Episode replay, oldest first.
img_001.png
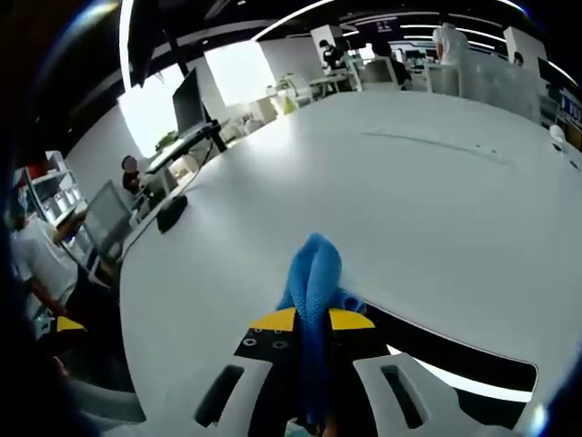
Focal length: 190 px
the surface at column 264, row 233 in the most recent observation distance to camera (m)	0.217
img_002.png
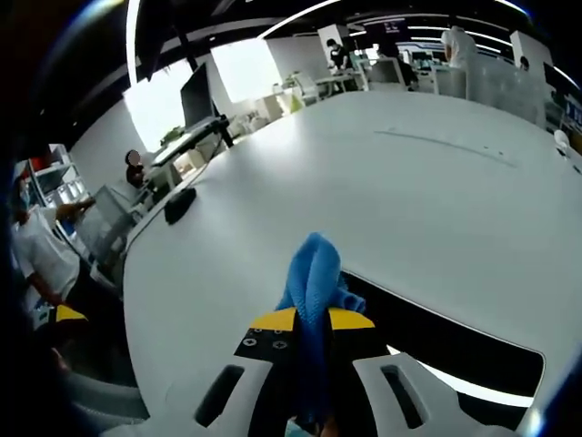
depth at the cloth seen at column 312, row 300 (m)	0.103
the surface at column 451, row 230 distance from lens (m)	0.141
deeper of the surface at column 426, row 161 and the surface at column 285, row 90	surface at column 285, row 90
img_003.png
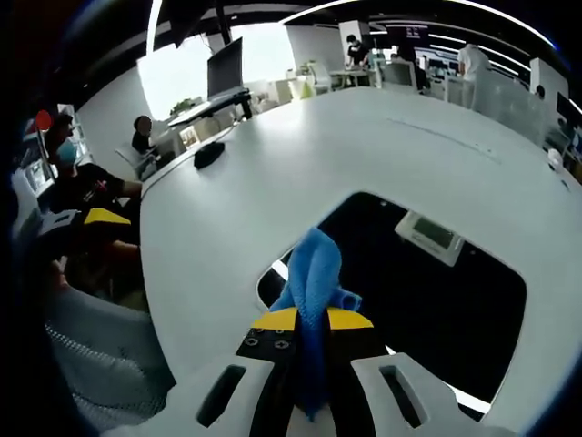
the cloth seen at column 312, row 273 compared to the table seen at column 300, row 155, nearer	cloth
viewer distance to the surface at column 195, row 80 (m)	2.566
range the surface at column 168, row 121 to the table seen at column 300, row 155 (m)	2.497
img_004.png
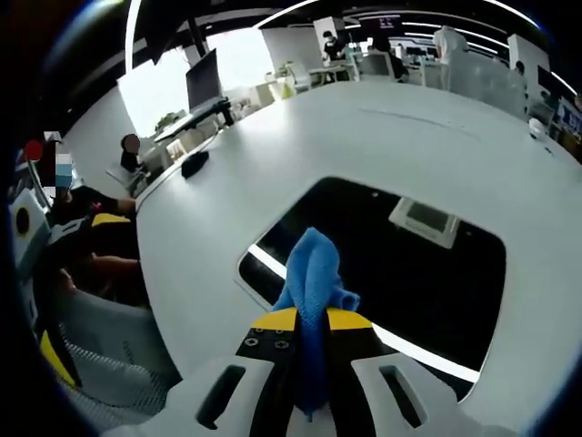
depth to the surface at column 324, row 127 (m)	0.371
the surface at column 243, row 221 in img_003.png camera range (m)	0.216
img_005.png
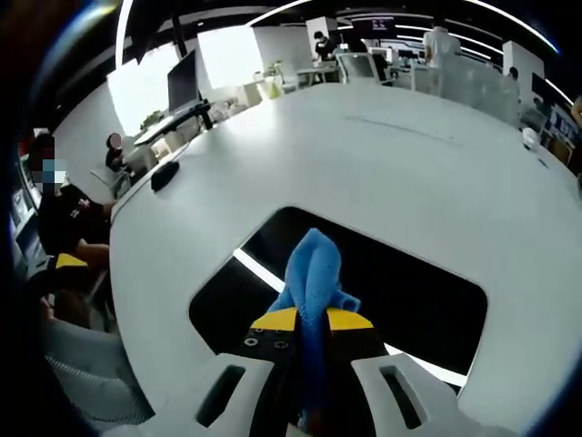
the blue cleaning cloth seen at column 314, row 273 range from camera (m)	0.112
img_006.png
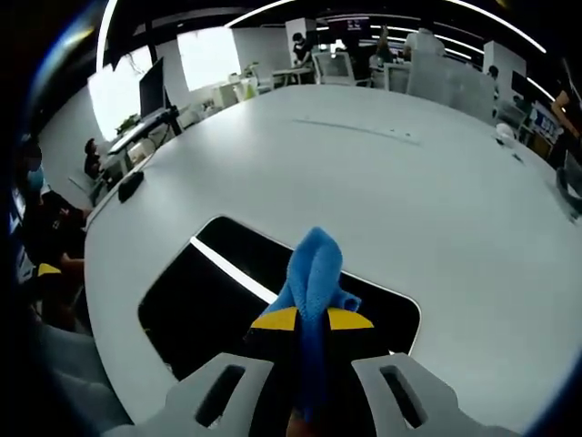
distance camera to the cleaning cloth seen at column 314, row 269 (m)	0.115
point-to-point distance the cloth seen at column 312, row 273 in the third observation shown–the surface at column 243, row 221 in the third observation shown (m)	0.131
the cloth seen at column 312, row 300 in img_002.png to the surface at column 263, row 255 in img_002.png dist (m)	0.101
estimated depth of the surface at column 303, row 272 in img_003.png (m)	0.118
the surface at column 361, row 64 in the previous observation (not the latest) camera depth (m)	1.363
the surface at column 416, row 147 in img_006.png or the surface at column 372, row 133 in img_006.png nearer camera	surface at column 416, row 147 in img_006.png
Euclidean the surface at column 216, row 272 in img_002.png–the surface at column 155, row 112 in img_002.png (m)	4.339
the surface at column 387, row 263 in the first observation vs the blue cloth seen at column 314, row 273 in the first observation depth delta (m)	0.030
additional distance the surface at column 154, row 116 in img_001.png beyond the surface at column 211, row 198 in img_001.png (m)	2.184
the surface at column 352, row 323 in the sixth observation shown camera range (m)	0.084
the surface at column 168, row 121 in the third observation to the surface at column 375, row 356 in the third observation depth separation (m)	1.667
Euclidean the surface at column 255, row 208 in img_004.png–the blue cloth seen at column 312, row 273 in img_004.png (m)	0.142
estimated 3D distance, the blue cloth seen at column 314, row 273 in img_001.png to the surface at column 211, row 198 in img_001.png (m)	0.303
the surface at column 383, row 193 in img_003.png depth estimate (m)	0.207
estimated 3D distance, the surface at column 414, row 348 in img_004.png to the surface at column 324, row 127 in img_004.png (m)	0.401
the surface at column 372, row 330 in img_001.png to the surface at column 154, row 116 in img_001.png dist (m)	4.451
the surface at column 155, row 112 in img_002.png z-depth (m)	2.504
